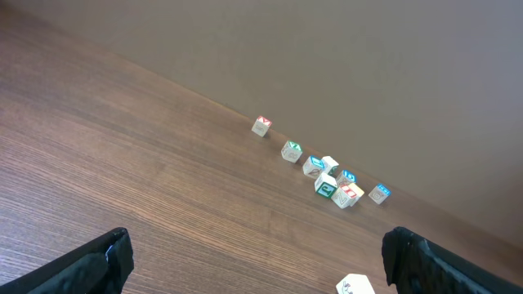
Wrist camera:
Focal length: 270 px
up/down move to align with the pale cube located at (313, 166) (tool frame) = Down by 19 cm
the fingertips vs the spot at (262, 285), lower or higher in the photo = Higher
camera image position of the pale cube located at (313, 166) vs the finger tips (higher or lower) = Higher
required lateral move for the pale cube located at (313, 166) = Right
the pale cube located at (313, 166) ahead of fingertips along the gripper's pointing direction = 38 cm
